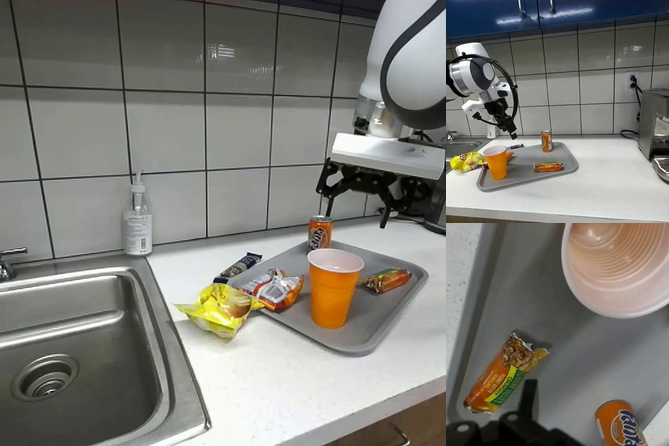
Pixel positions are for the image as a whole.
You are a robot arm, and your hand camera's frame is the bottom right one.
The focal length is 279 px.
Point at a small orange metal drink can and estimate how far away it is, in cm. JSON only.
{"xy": [620, 425], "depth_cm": 37.4}
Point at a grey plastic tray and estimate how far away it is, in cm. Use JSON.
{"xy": [612, 356], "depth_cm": 36.8}
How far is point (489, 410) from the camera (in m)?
0.37
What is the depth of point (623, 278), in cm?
23.1
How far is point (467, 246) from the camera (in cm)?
26.9
